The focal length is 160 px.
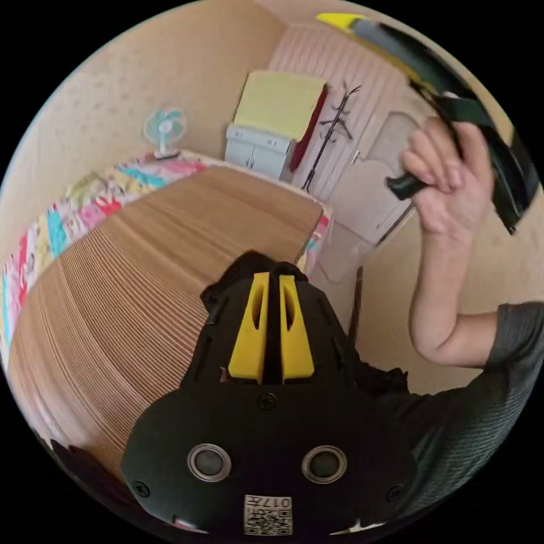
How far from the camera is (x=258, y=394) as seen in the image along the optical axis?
4.9cm

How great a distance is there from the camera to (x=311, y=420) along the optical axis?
0.041 metres

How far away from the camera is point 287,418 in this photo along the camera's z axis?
0.136ft

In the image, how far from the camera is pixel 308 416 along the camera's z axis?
4.2 centimetres

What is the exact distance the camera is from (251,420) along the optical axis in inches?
1.60

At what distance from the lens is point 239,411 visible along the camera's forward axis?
43 mm

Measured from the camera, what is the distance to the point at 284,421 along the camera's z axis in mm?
41

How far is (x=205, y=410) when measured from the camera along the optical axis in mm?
42
